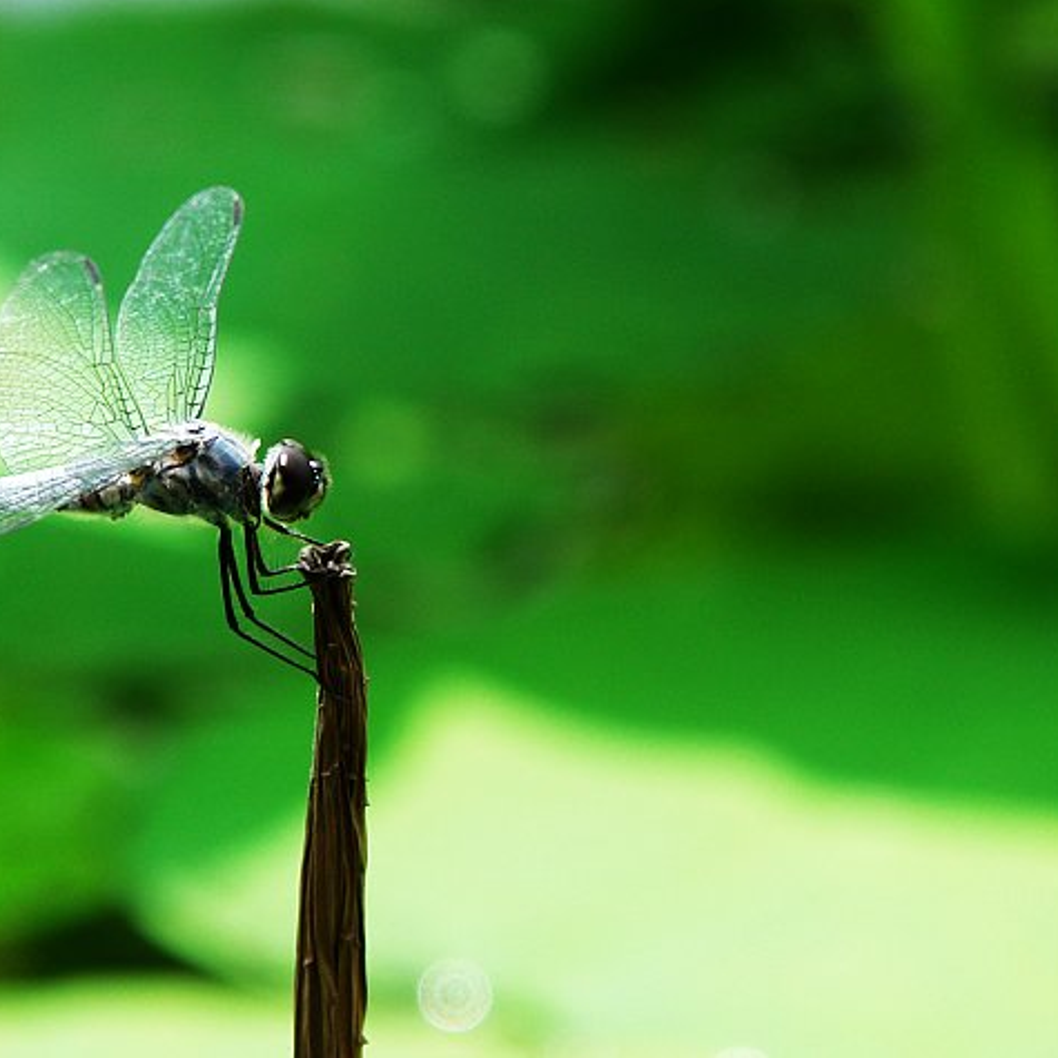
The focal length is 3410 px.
the dry plant stem physical width: 0.4 cm
farther object (the dragonfly | the dry plant stem): The dragonfly
